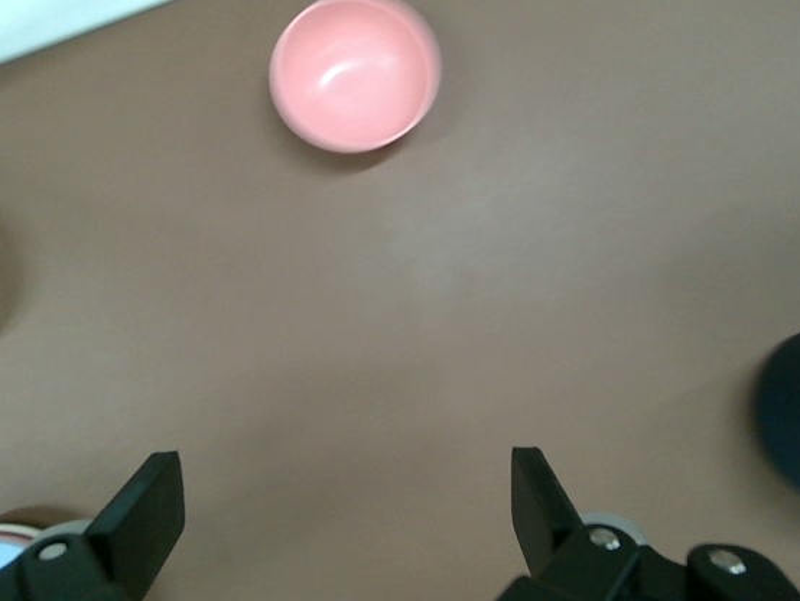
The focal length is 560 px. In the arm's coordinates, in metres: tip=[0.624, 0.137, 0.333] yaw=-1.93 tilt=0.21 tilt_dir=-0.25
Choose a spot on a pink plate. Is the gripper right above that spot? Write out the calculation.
Pink plate: at (354, 70)
Where the gripper would land: (379, 356)
Offset right in the image ≈ -0.018 m
Offset up in the image ≈ 0.259 m
Image right, in the arm's axes = (cos(yaw), sin(yaw)) = (cos(-1.93), sin(-1.93)) = (-0.352, -0.936)
Image up, in the arm's axes = (-sin(yaw), cos(yaw)) = (0.936, -0.352)
Move = offset right × image right + offset up × image up = -0.018 × (-0.352, -0.936) + 0.259 × (0.936, -0.352) = (0.249, -0.074) m
Target = tip + move = (0.624, 0.137) + (0.249, -0.074) = (0.873, 0.063) m
Distance to move = √(0.249² + (-0.074)²) = 0.260 m
Lined up (within 0.02 m)? 0.260 ≥ 0.02, so no
